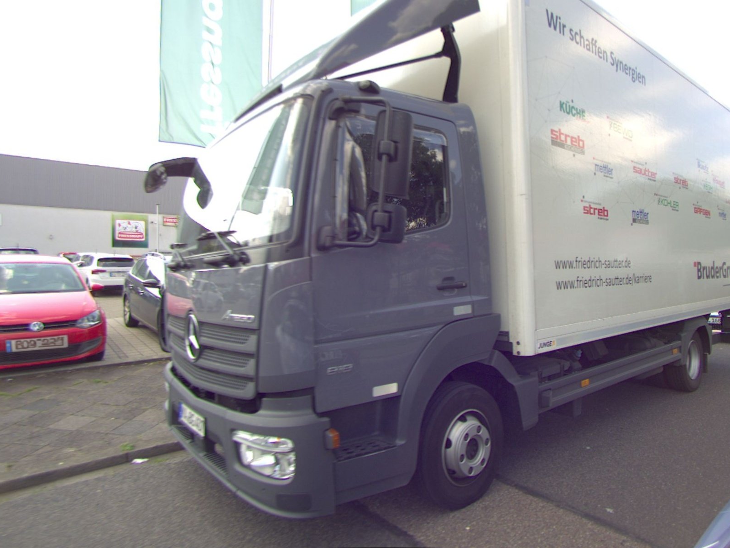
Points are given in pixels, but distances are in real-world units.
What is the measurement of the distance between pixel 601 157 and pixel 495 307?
5.25 ft

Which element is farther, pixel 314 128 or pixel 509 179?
pixel 509 179

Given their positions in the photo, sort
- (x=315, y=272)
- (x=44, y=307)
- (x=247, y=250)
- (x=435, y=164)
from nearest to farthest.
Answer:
(x=315, y=272)
(x=247, y=250)
(x=435, y=164)
(x=44, y=307)

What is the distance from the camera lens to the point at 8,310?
18.8 ft

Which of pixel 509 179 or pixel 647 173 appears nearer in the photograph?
pixel 509 179

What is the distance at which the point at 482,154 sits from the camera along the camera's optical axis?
3270mm

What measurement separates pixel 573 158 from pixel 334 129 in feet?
6.74

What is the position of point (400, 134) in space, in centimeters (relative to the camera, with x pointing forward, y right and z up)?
(231, 19, 69)

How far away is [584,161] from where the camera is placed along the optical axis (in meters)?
3.49

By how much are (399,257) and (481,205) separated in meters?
0.78

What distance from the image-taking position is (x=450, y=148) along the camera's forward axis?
9.36ft

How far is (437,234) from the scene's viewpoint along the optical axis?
273 cm

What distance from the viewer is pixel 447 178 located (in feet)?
9.51

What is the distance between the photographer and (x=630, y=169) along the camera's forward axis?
402 centimetres

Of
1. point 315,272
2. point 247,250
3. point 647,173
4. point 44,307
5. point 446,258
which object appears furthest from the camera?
point 44,307

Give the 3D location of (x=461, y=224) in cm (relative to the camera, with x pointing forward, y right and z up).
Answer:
(284, 61, 30)

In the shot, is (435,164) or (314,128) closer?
(314,128)

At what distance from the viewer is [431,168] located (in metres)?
3.09

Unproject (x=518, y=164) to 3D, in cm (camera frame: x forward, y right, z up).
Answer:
(306, 105, 72)

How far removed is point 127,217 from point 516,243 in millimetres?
62374

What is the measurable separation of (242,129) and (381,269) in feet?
4.28

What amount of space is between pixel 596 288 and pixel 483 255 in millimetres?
1309

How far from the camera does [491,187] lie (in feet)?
10.5
